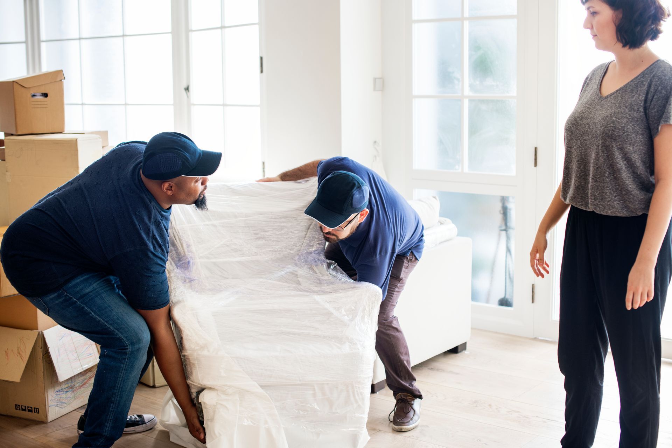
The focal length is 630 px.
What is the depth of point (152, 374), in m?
2.619
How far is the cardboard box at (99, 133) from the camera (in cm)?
303.1
